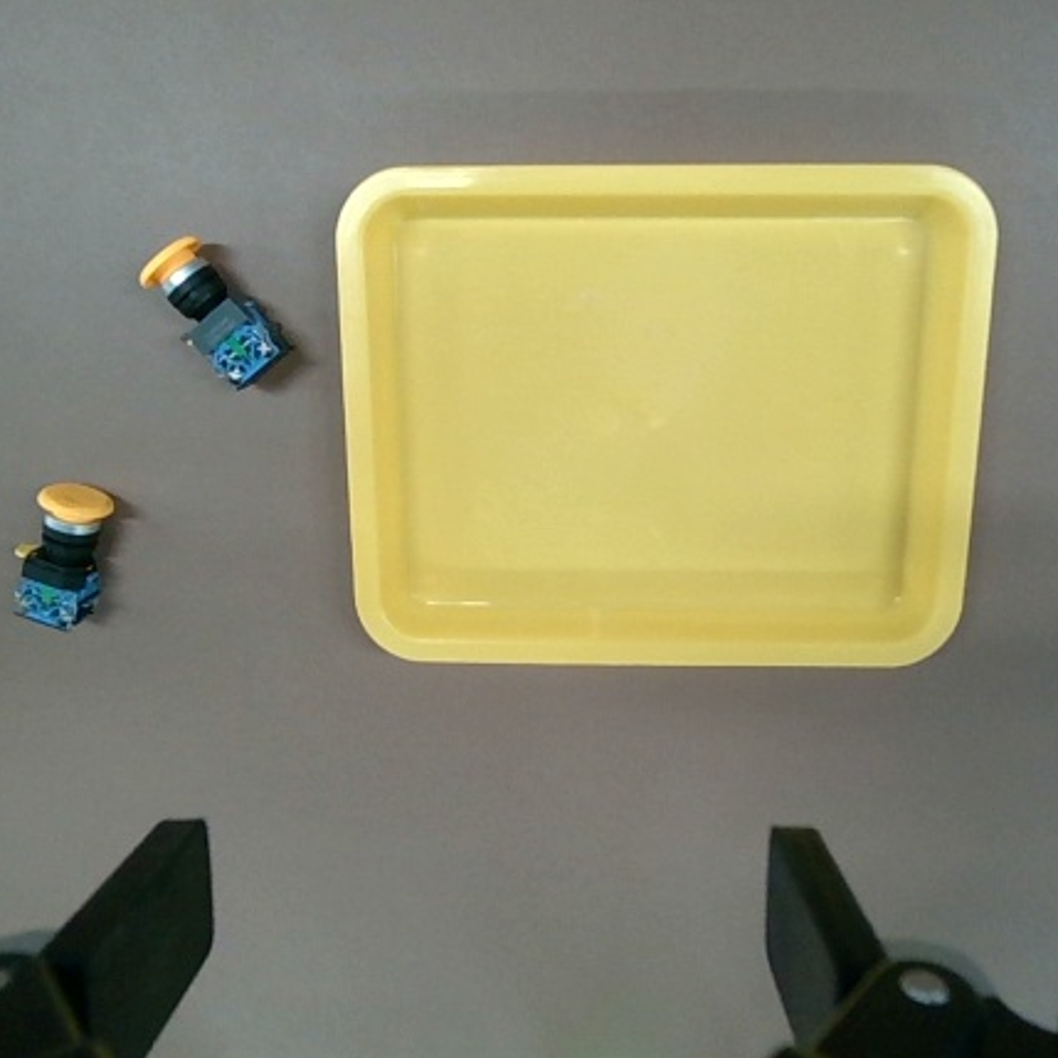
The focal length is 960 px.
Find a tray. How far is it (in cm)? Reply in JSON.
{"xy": [664, 400], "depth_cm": 52.4}
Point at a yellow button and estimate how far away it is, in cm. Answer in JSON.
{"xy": [67, 499], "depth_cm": 52.6}
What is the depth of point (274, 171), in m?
0.505
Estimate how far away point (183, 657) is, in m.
0.572
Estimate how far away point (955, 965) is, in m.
0.597
